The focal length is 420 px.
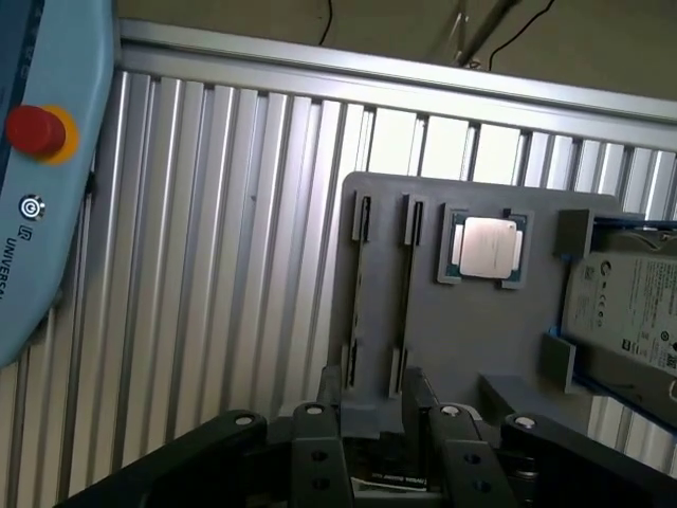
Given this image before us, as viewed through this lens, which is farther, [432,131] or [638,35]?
[638,35]

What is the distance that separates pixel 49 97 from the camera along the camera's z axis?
10.40 inches

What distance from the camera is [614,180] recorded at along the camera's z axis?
0.315m

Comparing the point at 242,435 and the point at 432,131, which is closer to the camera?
the point at 242,435

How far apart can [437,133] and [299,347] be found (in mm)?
193

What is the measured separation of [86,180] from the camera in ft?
0.907

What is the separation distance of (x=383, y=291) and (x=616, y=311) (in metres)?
0.149

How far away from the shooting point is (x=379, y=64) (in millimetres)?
307

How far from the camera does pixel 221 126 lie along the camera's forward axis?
311mm

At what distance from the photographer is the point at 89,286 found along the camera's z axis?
31.8 centimetres

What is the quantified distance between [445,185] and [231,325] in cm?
19.4

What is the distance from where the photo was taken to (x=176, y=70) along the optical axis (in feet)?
1.007

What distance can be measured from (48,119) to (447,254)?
0.273 m

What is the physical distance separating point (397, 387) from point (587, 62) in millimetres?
1272

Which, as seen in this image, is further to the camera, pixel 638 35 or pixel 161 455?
pixel 638 35

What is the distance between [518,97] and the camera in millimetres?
311

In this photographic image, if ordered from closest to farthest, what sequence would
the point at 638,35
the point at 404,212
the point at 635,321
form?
the point at 635,321 < the point at 404,212 < the point at 638,35

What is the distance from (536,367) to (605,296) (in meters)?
0.082

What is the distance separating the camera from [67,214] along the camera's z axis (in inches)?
10.78

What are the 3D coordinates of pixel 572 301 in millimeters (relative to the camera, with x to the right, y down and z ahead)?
(169, 30, 297)

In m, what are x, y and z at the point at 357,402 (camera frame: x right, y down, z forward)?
(0.015, 0.110, 0.318)

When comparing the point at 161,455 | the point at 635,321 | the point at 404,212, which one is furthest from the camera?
the point at 404,212

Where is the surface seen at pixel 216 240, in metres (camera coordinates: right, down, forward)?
(-0.093, -0.014, 0.318)
